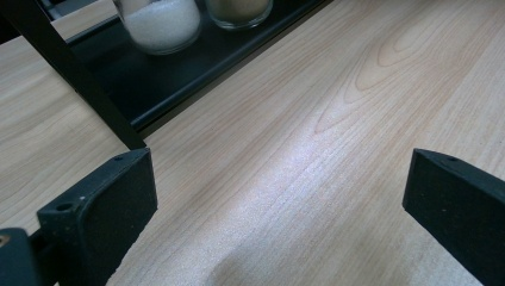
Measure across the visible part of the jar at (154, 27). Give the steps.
Actual size ≈ 5.9 cm
Edges: (125, 27), (199, 27)
Size in the image = 199 − 125 = 74 px
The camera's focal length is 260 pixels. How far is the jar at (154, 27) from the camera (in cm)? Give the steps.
Depth = focal length × actual size / size in the image = 260 × 5.9 / 74 = 20.7 cm
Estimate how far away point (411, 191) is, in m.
0.087
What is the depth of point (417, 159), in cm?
8.3
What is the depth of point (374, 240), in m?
0.108
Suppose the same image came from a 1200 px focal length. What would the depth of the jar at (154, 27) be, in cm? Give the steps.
Depth = focal length × actual size / size in the image = 1200 × 5.9 / 74 = 95.7 cm
